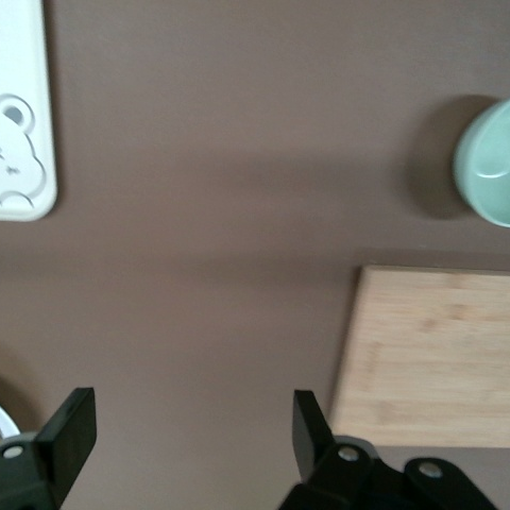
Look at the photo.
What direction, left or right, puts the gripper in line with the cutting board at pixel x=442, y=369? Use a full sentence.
Relative to my fingers, the cutting board at pixel x=442, y=369 is on my right.
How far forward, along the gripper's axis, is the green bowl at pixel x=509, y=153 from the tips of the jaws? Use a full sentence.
The fingertips would draw even with the green bowl at pixel x=509, y=153 after a forward move of 9.4 inches.
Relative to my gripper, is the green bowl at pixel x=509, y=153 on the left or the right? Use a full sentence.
Relative to the gripper, the green bowl at pixel x=509, y=153 is on the right.
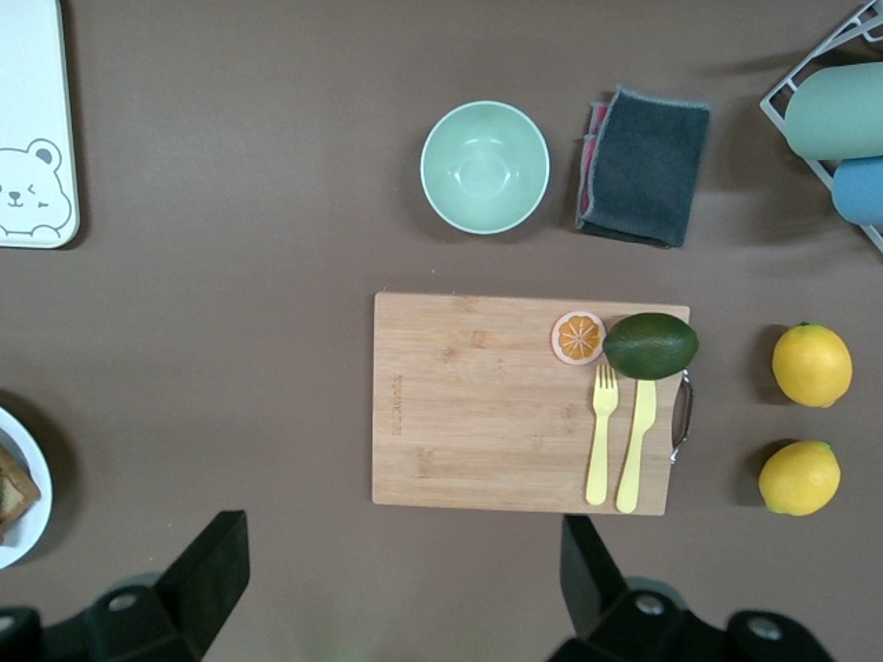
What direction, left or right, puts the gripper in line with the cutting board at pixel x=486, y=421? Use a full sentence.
Relative to my fingers, the cutting board at pixel x=486, y=421 is on my right.
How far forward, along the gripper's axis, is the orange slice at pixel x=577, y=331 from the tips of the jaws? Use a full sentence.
The fingertips would draw even with the orange slice at pixel x=577, y=331 after a forward move of 15.5 inches.
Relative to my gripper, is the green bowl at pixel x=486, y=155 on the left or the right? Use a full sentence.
Relative to the gripper, the green bowl at pixel x=486, y=155 is on the right.
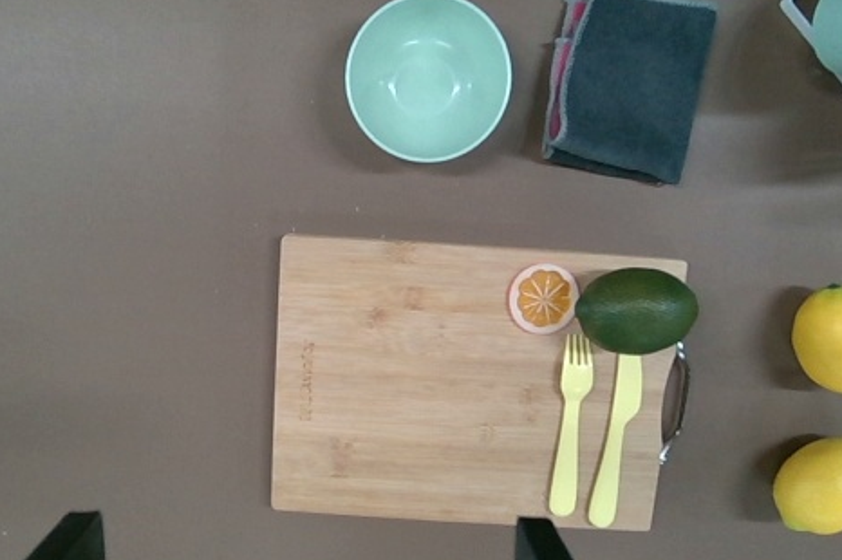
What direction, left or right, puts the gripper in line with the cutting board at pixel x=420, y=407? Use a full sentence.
Relative to my fingers, the cutting board at pixel x=420, y=407 is on my right.
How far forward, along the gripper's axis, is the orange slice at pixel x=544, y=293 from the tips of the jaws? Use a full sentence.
The fingertips would draw even with the orange slice at pixel x=544, y=293 after a forward move of 15.8 inches.
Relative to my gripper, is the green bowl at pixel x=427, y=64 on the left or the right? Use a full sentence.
Relative to the gripper, the green bowl at pixel x=427, y=64 is on the right.
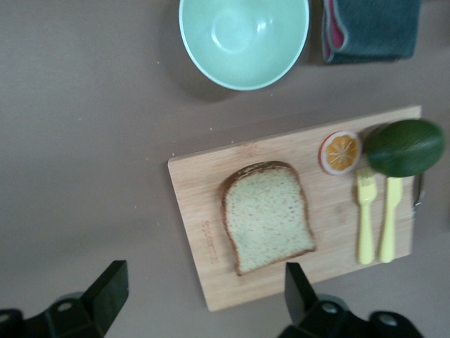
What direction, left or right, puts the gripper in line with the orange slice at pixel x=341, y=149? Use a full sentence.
Relative to my fingers, the orange slice at pixel x=341, y=149 is on my right.
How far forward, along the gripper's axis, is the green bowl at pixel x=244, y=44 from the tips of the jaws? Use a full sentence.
The fingertips would draw even with the green bowl at pixel x=244, y=44 after a forward move of 5.9 inches.
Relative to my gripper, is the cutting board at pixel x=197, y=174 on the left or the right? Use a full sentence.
Relative to the gripper, the cutting board at pixel x=197, y=174 is on the left.
